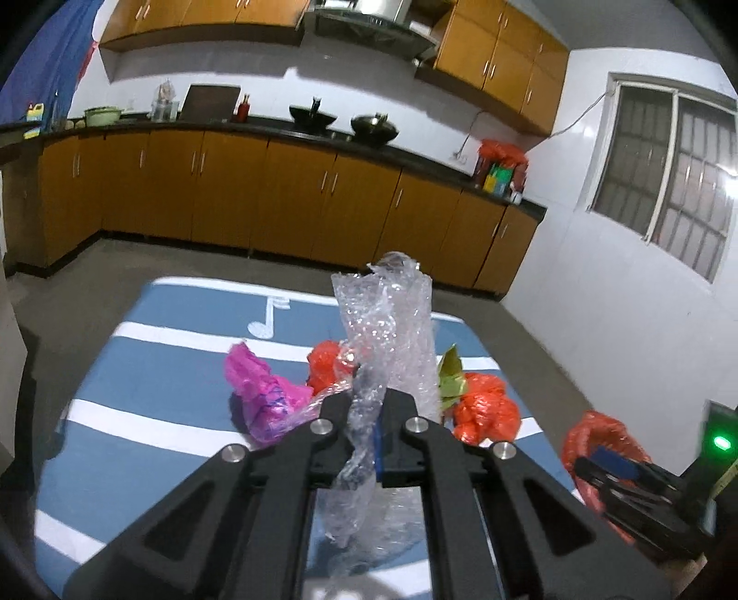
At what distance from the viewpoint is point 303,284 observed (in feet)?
5.00

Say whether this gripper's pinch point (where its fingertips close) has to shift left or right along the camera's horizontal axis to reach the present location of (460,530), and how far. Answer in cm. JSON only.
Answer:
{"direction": "right", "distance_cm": 1.9}

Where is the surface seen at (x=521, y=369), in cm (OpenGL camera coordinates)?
(86.2, -37.7, -139.2)

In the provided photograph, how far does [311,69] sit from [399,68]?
65.0 centimetres

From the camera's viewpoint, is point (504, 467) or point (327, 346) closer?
point (504, 467)

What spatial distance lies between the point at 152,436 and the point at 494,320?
1984 mm

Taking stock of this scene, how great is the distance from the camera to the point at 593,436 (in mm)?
330

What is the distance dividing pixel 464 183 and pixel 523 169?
0.83 metres

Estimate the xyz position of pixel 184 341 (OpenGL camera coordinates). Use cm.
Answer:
(-21.3, -4.7, -27.9)

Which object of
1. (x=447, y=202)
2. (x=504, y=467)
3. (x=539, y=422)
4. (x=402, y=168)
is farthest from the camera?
(x=447, y=202)

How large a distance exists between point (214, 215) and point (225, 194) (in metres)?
0.14

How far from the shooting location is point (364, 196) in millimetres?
1524

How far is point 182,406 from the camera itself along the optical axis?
210 millimetres

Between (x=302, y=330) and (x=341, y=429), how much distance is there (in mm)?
296

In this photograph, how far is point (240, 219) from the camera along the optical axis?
1.44m

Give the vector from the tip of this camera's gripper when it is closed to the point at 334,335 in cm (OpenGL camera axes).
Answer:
(-4.4, -1.1, -25.0)

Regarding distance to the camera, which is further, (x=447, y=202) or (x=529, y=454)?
(x=447, y=202)

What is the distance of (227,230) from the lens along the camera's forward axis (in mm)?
1452

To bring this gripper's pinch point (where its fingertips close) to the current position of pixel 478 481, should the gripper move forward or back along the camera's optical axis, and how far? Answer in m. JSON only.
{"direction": "back", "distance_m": 0.065}

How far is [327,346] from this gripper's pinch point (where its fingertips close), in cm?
16.1

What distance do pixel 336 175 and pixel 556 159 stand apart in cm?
169.2

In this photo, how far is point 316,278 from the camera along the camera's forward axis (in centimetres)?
162.5

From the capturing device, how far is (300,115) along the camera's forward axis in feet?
4.59

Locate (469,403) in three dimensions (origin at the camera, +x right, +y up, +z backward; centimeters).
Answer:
(10.9, -10.9, -27.7)

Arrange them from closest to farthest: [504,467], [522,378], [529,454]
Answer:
[504,467], [529,454], [522,378]

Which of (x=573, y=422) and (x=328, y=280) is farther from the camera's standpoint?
(x=328, y=280)

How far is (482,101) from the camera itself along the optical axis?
5.349 ft
